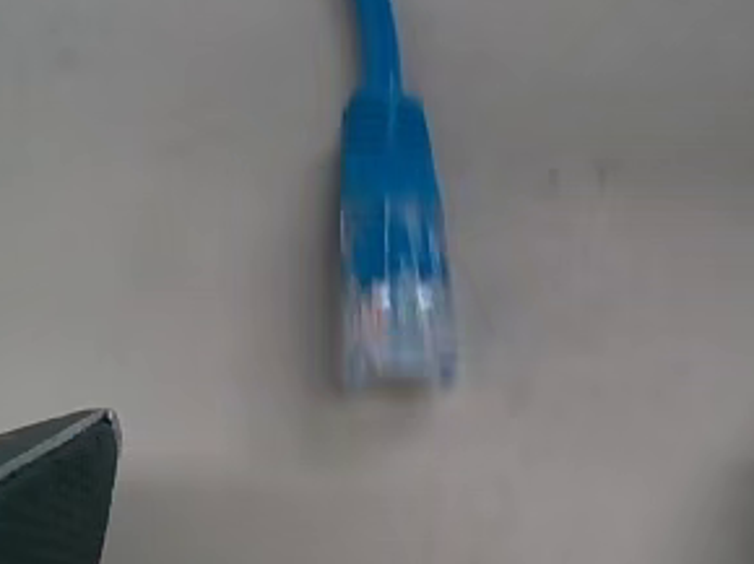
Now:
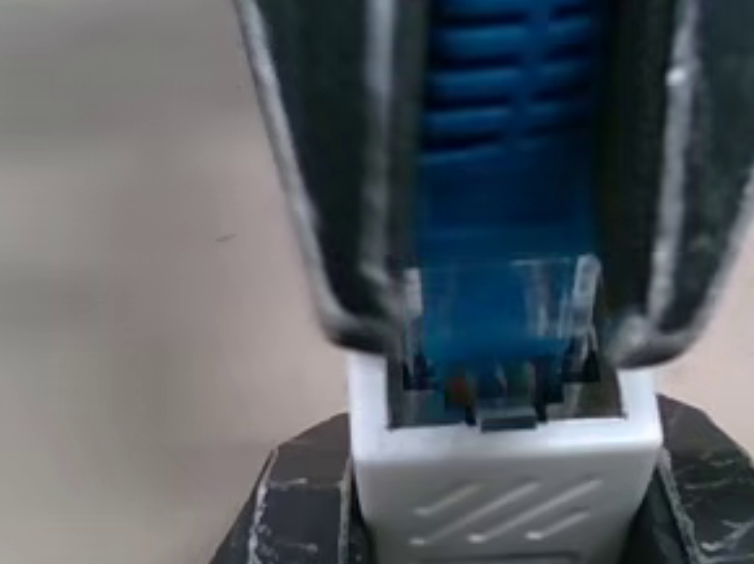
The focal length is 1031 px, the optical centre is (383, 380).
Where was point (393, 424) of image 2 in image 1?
moved
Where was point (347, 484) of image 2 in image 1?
on the gripper
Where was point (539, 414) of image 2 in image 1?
out of view
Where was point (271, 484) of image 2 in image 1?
on the gripper
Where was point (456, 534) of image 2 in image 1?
out of view
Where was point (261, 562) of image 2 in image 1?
on the gripper
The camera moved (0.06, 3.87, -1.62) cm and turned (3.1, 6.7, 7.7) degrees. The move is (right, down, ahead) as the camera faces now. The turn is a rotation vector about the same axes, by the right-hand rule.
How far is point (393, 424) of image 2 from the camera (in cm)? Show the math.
Match in image 1: it moved, so can't triangulate
Estimated depth ~ 7.3 cm
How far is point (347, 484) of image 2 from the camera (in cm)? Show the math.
Match in image 1: it moves with the camera, so can't triangulate
Estimated depth ~ 7.6 cm
